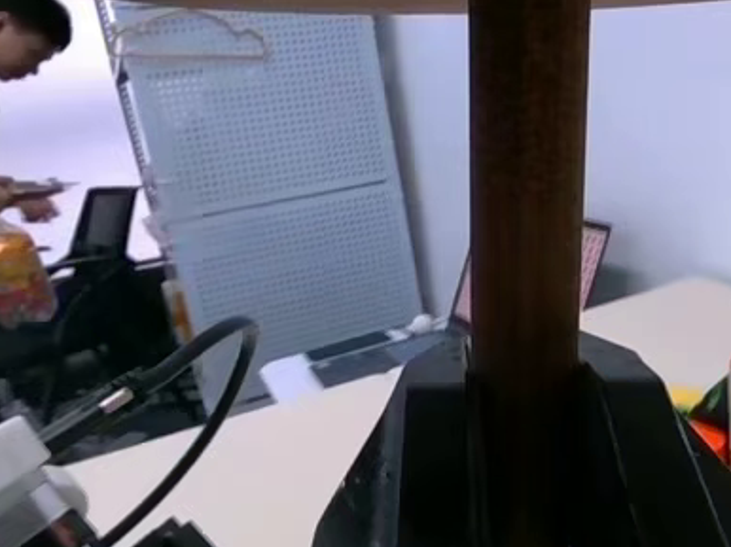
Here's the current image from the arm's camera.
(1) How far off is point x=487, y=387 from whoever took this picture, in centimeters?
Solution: 8.1 cm
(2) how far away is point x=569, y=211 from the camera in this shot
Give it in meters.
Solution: 0.077 m
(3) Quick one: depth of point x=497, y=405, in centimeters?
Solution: 8.1 cm
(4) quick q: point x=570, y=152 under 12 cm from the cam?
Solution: yes
